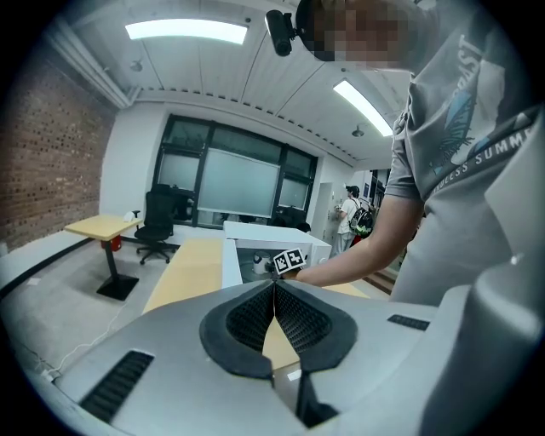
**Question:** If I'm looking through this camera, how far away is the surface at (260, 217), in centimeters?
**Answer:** 311.3 centimeters

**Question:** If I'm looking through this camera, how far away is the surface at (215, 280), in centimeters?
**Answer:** 55.3 centimeters

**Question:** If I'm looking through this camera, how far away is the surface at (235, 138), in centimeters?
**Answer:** 255.8 centimeters

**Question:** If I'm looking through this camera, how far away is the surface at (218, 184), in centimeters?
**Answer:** 257.9 centimeters

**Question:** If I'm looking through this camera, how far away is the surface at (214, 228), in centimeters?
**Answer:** 278.2 centimeters

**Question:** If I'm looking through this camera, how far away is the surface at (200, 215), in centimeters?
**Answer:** 260.1 centimeters

